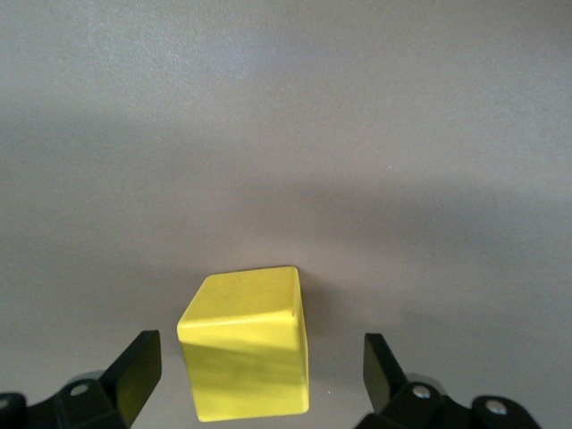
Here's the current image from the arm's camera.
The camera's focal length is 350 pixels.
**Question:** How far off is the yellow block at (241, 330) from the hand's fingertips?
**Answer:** around 3.1 centimetres

